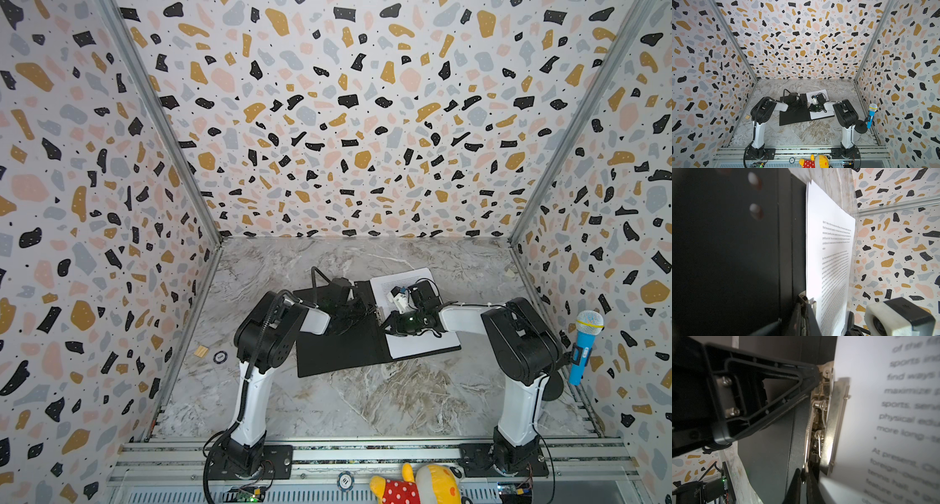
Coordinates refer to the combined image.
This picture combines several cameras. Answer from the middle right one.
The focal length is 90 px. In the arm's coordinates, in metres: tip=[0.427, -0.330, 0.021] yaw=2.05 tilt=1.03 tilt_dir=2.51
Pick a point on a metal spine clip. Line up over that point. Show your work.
Metal spine clip: at (804, 298)
Going straight down, the gripper lands at: (795, 307)
Gap right in the picture ≈ 0.008 m
Gap up in the picture ≈ 0.007 m
Picture right, in the arm's axes = (cos(yaw), sin(yaw)) = (cos(2.05), sin(2.05)) = (-0.461, 0.887)
Picture up, in the arm's axes = (-sin(yaw), cos(yaw)) = (-0.887, -0.461)
Move = gap right · picture right + gap up · picture up = 0.008 · (-0.461, 0.887) + 0.007 · (-0.887, -0.461) = (-0.010, 0.004) m
Goal = tip + move = (0.427, -0.330) + (-0.010, 0.004) = (0.417, -0.326) m
Length of the move = √((-0.010)² + 0.004²) = 0.011 m
Lined up before the move (within 0.02 m)? 0.011 < 0.02, so yes
